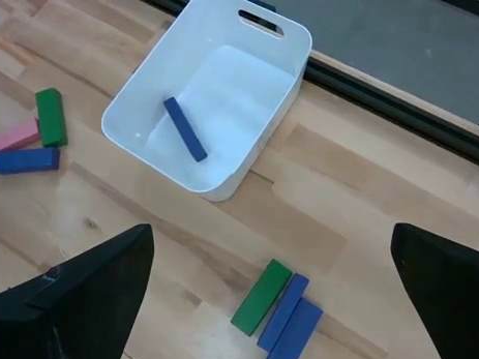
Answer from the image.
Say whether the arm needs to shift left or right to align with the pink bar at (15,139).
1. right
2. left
2

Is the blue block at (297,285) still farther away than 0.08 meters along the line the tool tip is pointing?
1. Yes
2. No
1

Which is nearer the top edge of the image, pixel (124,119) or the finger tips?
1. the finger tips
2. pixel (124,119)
2

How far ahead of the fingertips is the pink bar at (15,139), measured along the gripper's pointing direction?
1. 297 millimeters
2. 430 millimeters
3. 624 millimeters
1

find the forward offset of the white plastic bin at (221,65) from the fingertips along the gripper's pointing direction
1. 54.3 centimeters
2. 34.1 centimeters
2

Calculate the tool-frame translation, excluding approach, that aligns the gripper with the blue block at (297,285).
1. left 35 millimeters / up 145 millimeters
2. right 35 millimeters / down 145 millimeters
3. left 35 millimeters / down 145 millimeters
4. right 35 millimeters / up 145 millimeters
2

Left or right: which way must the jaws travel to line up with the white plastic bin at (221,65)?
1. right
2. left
2

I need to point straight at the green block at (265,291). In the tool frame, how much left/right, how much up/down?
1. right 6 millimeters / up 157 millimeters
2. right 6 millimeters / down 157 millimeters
2

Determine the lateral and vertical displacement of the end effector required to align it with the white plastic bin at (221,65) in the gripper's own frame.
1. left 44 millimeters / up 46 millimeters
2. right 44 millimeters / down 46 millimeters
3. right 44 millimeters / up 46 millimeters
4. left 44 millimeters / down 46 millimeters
1

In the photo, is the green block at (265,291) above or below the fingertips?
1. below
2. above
1

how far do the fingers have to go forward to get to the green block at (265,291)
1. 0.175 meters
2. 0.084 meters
1

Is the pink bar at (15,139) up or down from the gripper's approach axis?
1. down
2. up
1

